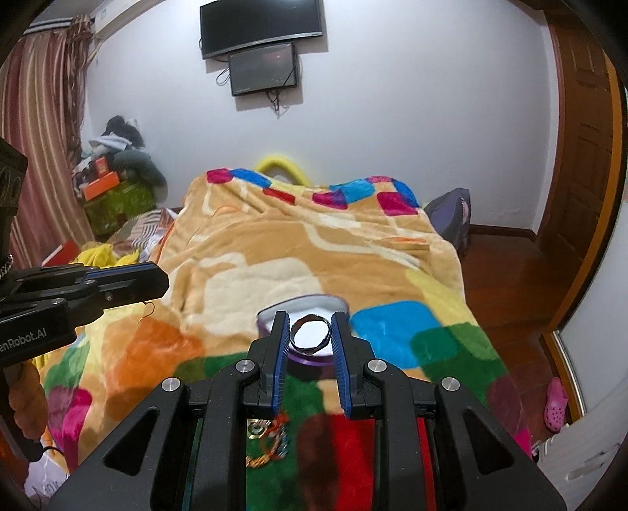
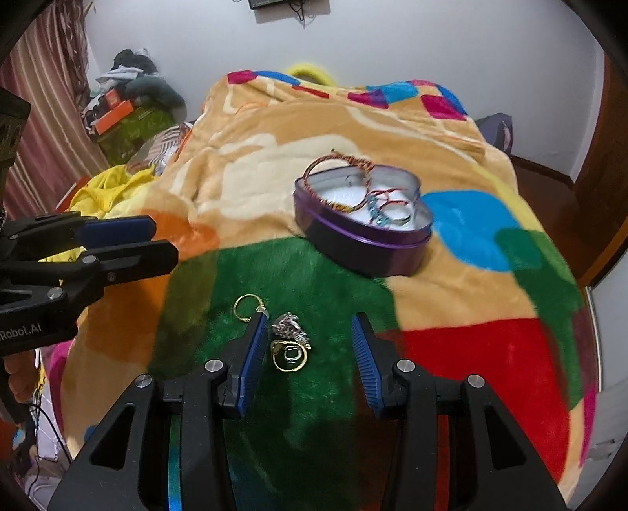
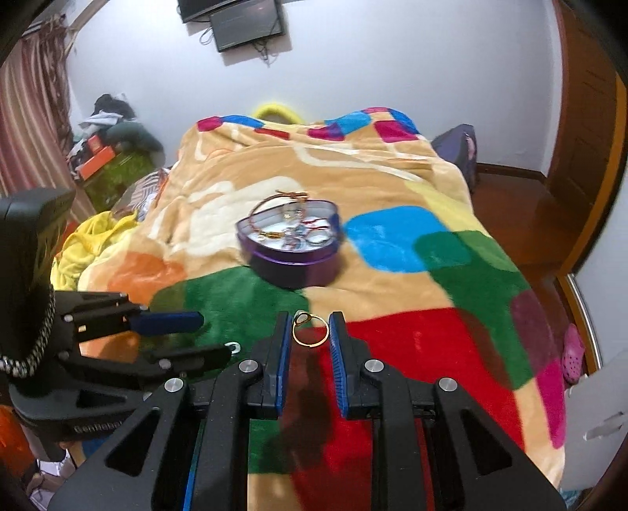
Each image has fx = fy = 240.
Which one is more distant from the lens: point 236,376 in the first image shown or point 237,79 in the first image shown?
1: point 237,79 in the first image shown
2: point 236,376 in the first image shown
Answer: 1: point 237,79 in the first image shown
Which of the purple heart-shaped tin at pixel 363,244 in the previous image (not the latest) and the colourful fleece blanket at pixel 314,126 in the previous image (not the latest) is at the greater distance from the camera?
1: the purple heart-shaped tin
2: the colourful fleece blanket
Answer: 2: the colourful fleece blanket
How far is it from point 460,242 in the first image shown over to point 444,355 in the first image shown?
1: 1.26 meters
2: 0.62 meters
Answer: 1: 1.26 meters
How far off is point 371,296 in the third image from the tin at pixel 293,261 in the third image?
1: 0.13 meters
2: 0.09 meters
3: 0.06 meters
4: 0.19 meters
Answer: 3: 0.06 meters
